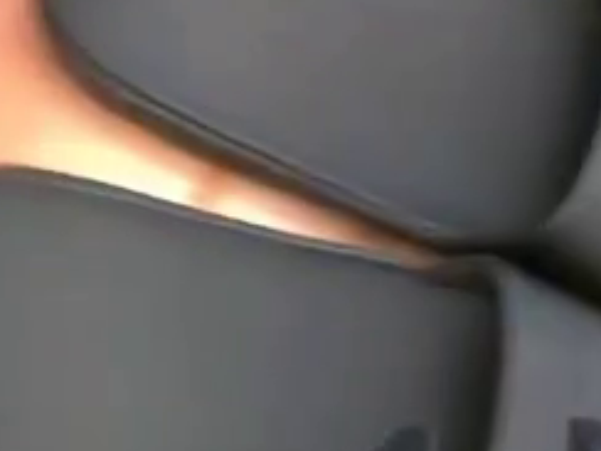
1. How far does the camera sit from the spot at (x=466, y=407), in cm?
22.5 cm.
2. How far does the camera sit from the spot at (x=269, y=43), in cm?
23.2 cm.
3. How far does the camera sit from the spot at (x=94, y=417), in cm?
21.2 cm.
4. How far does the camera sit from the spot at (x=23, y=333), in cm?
21.3 cm.
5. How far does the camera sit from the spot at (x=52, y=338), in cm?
21.4 cm.
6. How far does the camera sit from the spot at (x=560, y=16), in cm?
24.7 cm.
